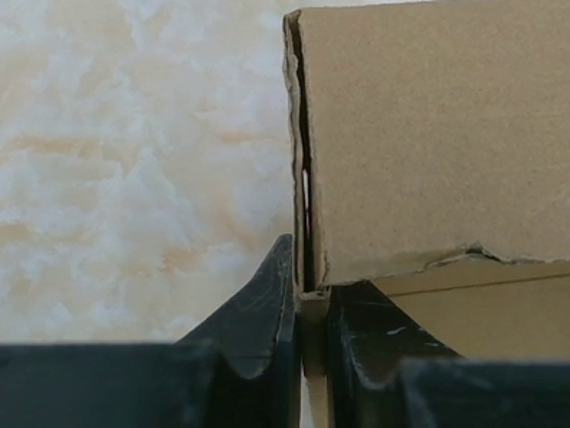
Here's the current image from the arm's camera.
In this image, the plain brown cardboard box located at (534, 126) sits on the gripper's right.
